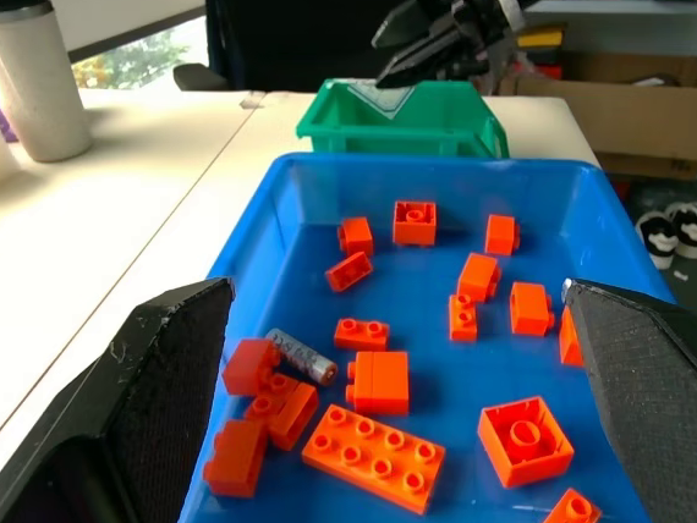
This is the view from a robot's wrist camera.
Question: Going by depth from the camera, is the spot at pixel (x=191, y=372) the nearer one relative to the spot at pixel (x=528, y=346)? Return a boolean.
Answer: True

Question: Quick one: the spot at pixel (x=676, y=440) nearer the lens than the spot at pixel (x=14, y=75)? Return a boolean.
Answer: True

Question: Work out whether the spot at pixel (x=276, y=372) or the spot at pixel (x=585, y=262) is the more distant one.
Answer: The spot at pixel (x=585, y=262)

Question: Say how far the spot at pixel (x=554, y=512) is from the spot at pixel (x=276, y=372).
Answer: 0.143 m

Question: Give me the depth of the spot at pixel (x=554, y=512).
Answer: 0.190 m

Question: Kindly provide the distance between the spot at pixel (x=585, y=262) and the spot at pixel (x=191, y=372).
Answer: 0.293 m

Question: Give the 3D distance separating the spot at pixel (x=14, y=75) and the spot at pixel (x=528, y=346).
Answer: 0.506 m

